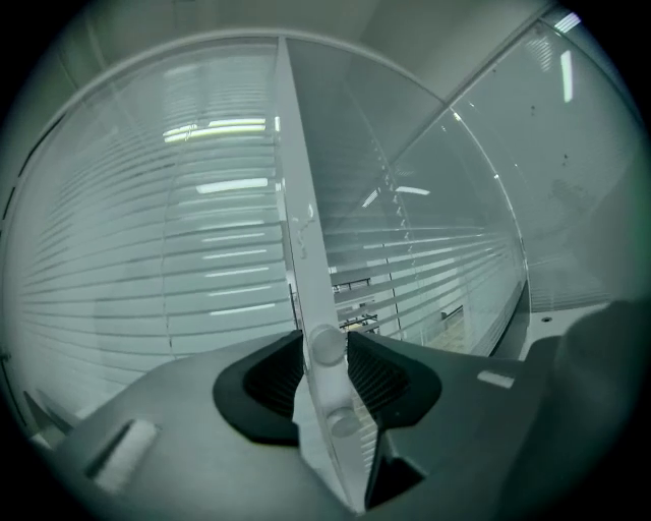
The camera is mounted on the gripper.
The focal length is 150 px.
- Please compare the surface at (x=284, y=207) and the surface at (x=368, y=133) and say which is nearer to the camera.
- the surface at (x=284, y=207)
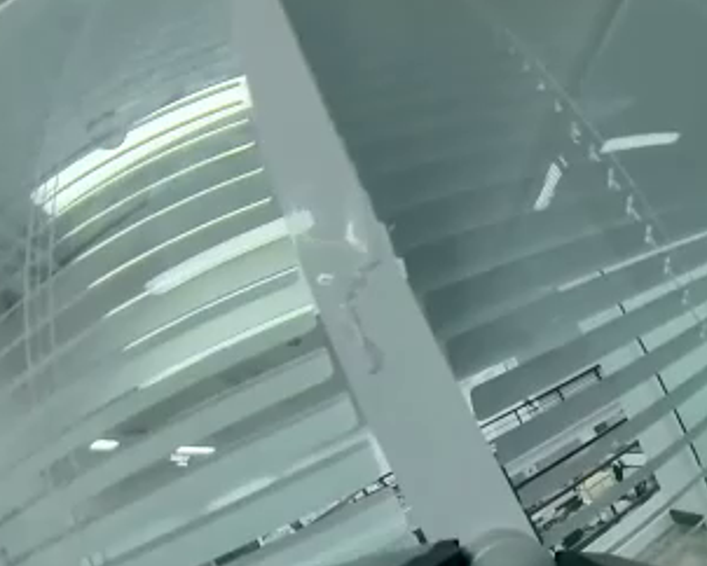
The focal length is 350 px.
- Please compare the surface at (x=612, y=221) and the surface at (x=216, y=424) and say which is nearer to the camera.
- the surface at (x=216, y=424)
